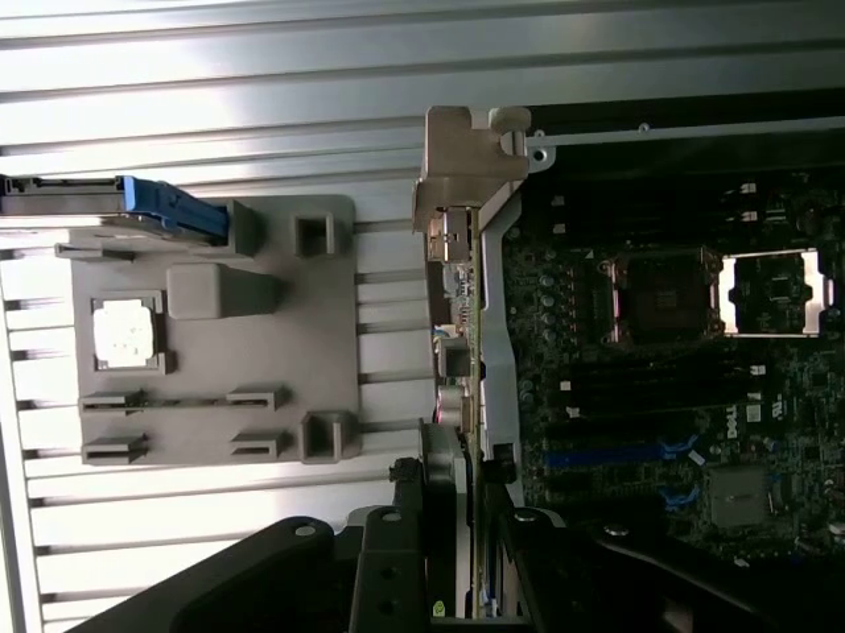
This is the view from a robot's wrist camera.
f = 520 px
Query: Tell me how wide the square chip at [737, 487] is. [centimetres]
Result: Something like 4.5 cm.
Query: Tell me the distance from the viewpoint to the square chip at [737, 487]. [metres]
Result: 0.404 m, roughly.
